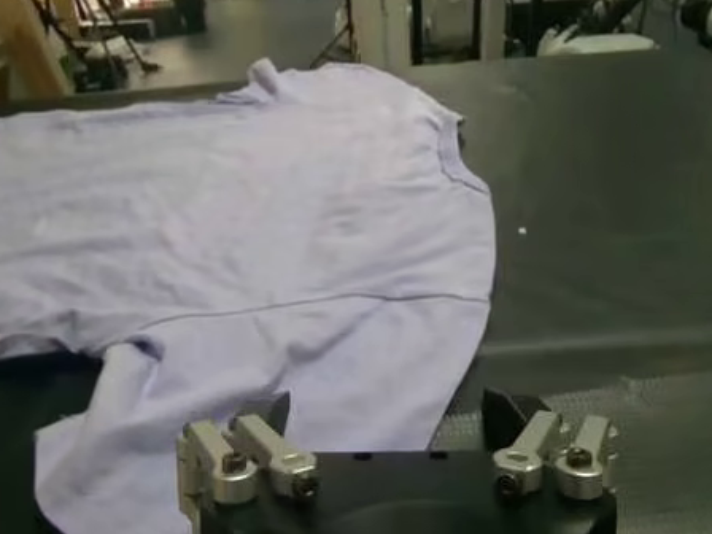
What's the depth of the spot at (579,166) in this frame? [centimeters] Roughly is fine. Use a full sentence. The depth of the spot at (579,166) is 40 centimeters.
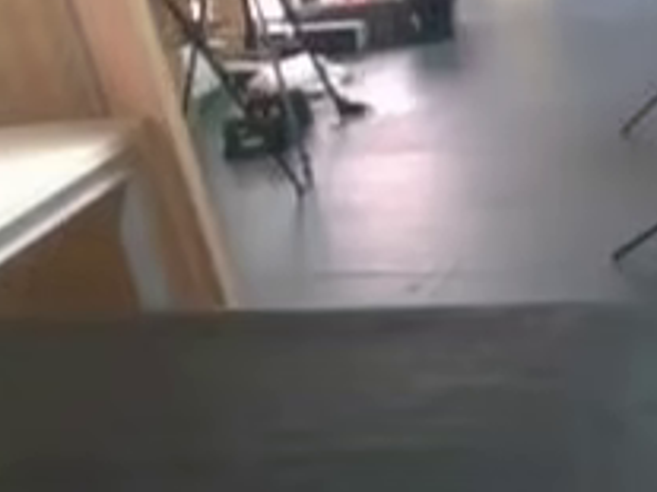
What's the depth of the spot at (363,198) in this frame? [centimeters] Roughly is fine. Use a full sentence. The depth of the spot at (363,198) is 343 centimeters.
